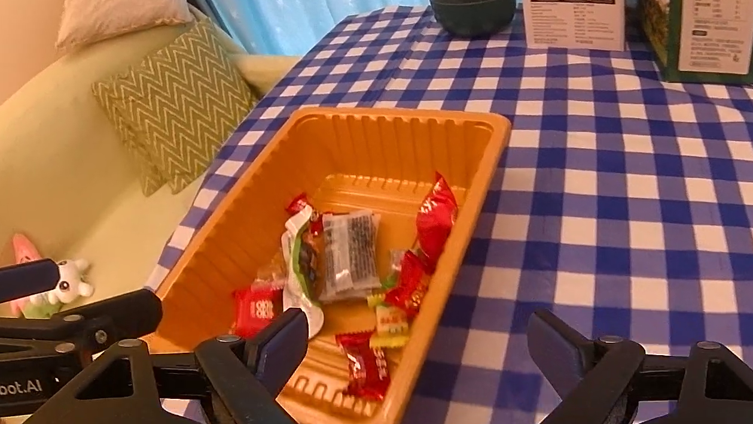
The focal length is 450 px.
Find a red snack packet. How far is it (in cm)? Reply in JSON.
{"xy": [367, 363], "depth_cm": 28.0}
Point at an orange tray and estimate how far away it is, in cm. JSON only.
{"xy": [351, 158], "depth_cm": 42.9}
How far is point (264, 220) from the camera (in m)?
0.379
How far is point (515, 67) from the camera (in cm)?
52.8
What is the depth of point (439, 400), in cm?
26.8
